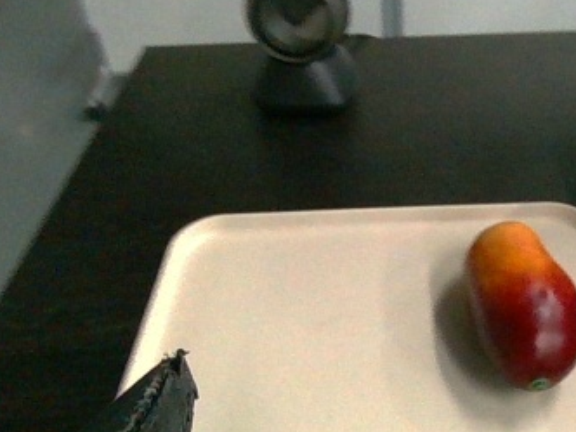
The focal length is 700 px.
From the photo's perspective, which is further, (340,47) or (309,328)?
(340,47)

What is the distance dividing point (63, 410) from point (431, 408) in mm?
209

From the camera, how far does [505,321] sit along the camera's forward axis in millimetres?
360

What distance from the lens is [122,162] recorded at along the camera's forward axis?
0.619 metres

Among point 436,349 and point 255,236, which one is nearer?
point 436,349

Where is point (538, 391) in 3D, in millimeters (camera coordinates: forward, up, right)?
(352, -93, 131)

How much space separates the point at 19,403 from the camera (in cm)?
43.3

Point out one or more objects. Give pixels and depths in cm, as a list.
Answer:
- round black scanner (301, 32): 61.2 cm
- beige tray (327, 360): 41.9 cm
- dark red mango (523, 302): 35.9 cm

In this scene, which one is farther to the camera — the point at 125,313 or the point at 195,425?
the point at 125,313

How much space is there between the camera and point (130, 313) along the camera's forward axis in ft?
1.569

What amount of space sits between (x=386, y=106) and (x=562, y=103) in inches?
6.38

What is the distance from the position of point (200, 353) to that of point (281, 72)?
29.3 centimetres

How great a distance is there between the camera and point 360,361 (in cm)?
41.3

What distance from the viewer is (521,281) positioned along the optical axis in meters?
0.369

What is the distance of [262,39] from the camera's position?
622mm

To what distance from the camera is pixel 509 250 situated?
0.391 meters

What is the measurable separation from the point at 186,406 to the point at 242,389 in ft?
1.035

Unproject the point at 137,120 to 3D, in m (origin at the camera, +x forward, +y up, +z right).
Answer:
(0.670, 0.087, -0.133)
